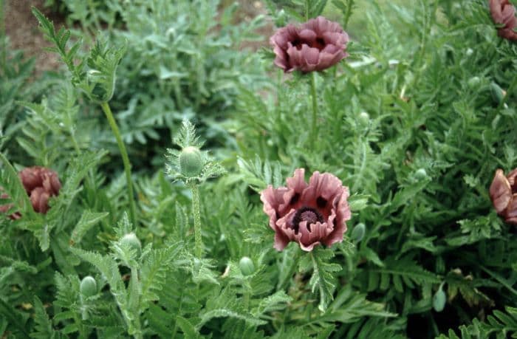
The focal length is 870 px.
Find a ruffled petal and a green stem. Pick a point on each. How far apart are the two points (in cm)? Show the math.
Ruffled petal: at (500, 191), depth ≈ 116.9 cm
Green stem: at (124, 159), depth ≈ 122.5 cm
Gap in the image plane ≈ 51.4 cm
Depth gap = 122.5 − 116.9 = 5.6 cm
Total distance = √(gap in the image plane² + depth gap²) = √(51.4² + 5.6²) = 51.7 cm
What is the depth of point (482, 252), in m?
1.273
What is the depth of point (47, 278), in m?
1.234
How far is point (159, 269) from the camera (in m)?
1.052
